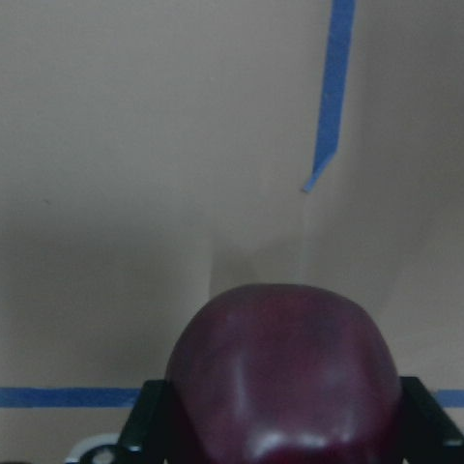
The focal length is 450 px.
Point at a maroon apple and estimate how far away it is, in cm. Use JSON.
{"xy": [281, 372], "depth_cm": 13.1}
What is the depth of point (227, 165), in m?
0.190
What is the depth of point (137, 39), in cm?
17.7
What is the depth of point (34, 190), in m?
0.184
